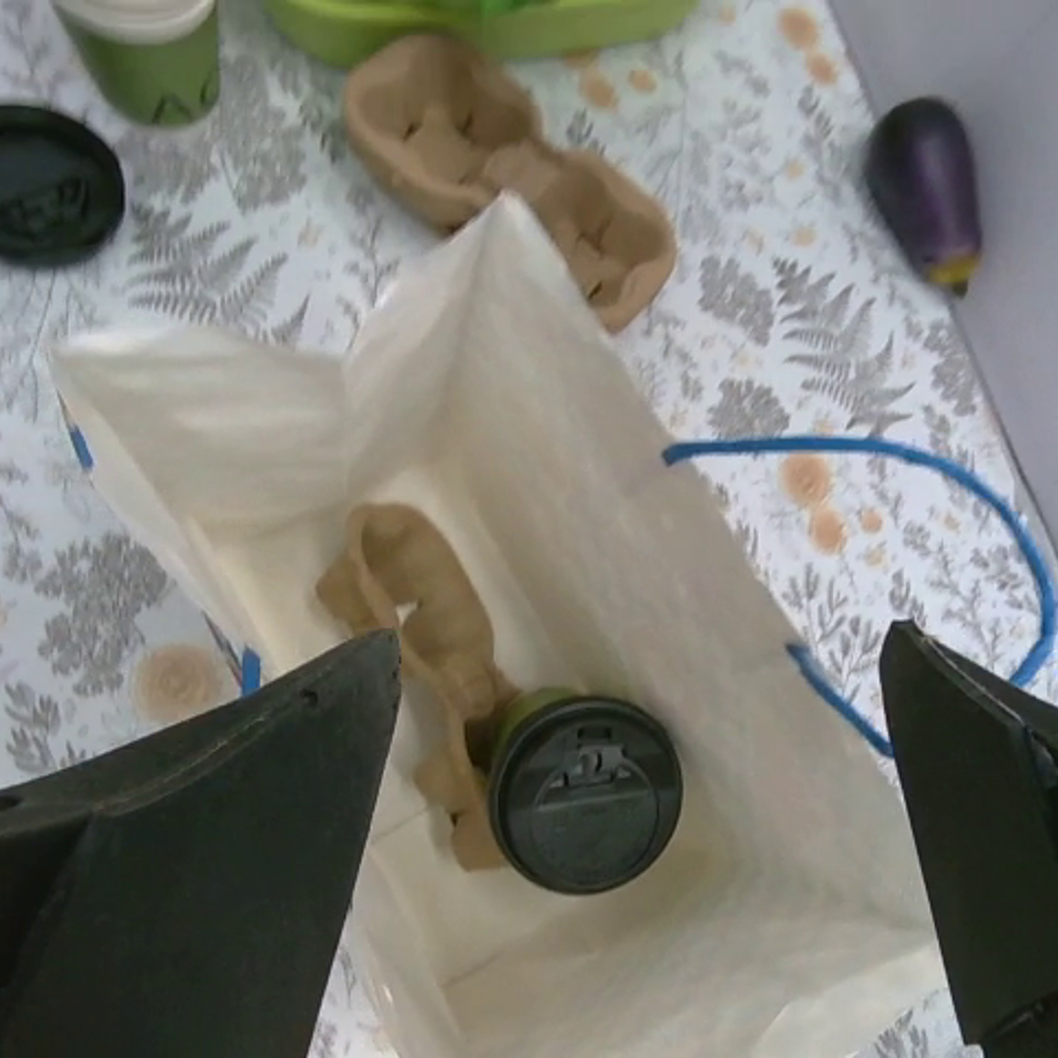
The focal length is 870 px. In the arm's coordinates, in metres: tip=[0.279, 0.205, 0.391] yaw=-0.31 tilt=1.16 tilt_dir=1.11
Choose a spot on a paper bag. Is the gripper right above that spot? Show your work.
Paper bag: pixel (479, 406)
Going straight down, the gripper lands at: (439, 730)
Error right in the picture ≈ 0.000 m
Error up in the picture ≈ 0.145 m
Picture right, in the arm's axes = (cos(yaw), sin(yaw)) = (cos(-0.31), sin(-0.31)) = (0.952, -0.305)
Picture up, in the arm's axes = (-sin(yaw), cos(yaw)) = (0.305, 0.952)
Move = error right × picture right + error up × picture up = 0.000 × (0.952, -0.305) + 0.145 × (0.305, 0.952) = (0.044, 0.138) m
New position = tip + move = (0.279, 0.205) + (0.044, 0.138) = (0.323, 0.343) m
Length of the move = √(0.044² + 0.138²) = 0.145 m
Lined up (within 0.02 m)? 0.145 ≥ 0.02, so no
